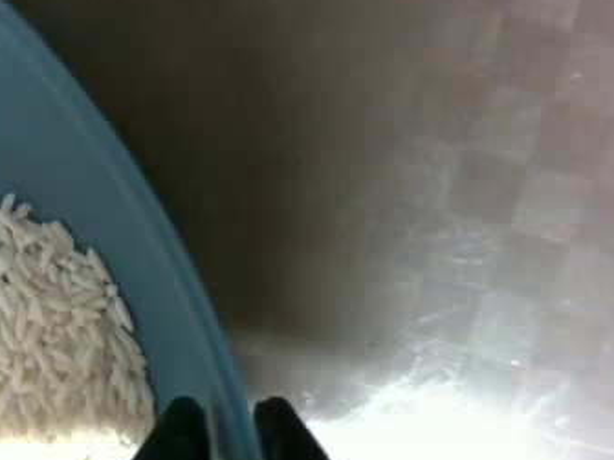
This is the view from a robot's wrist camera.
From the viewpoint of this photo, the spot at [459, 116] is 11.2 cm away.
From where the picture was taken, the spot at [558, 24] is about 11.1 cm away.
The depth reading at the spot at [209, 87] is 10.8 cm.
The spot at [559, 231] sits 11.7 cm from the camera.
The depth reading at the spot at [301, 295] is 11.5 cm.
